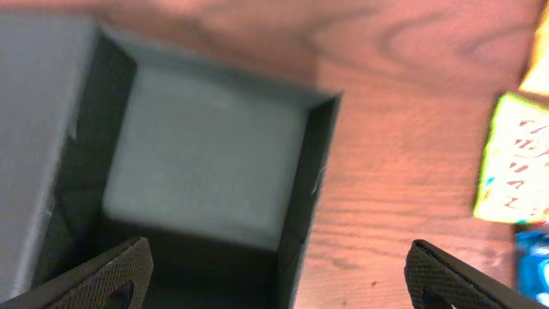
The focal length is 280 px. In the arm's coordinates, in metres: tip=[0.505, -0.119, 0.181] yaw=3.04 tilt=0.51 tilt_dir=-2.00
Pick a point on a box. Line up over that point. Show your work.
Box: at (180, 151)
Spot straight below the gripper: (241, 193)
Offset right in the picture ≈ -0.059 m
Offset up in the picture ≈ 0.040 m
Picture right, in the arm's axes = (cos(yaw), sin(yaw)) = (cos(3.04), sin(3.04)) = (-0.995, 0.101)
Picture up, in the arm's axes = (-sin(yaw), cos(yaw)) = (-0.101, -0.995)
Move = offset right · picture right + offset up · picture up = -0.059 · (-0.995, 0.101) + 0.040 · (-0.101, -0.995) = (0.055, -0.046) m
Goal = tip + move = (0.505, -0.119) + (0.055, -0.046) = (0.560, -0.165) m
Length of the move = √(0.055² + (-0.046)²) = 0.072 m
Lined up before the move (within 0.02 m)? 0.072 ≥ 0.02, so no
